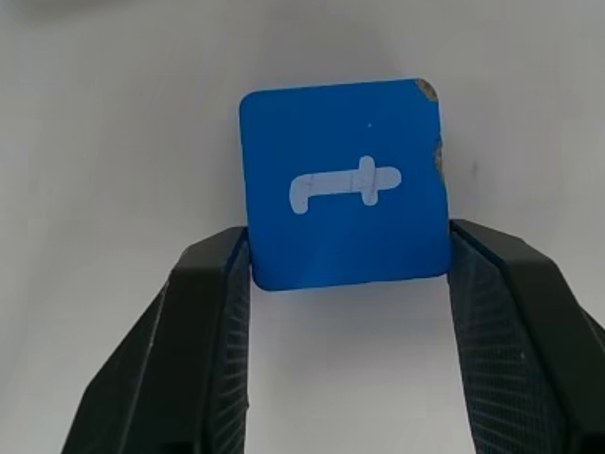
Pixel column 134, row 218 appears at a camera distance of 4.6 inches.
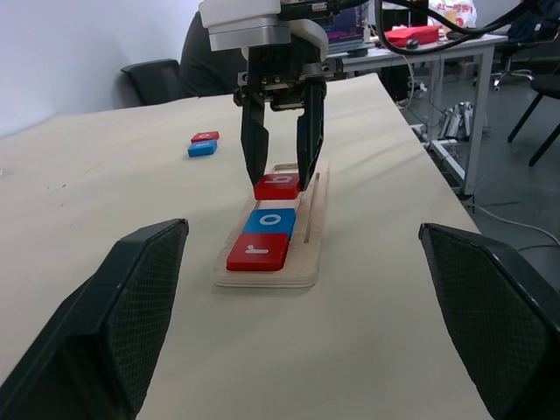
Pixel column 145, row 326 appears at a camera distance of 2.8 inches.
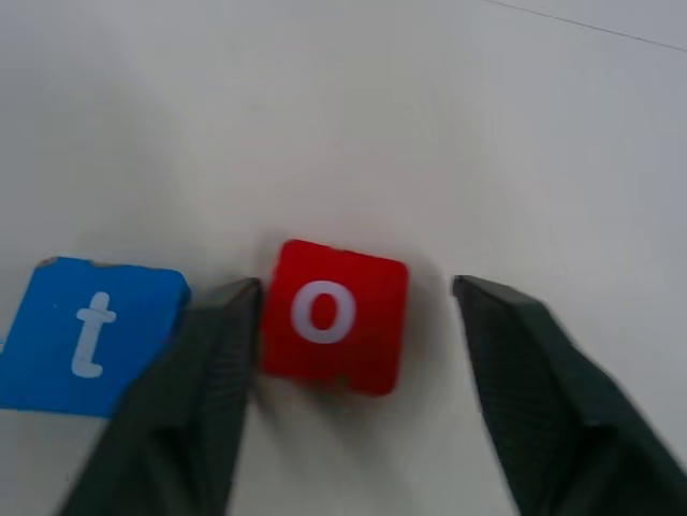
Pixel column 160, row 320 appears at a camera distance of 3.8 inches.
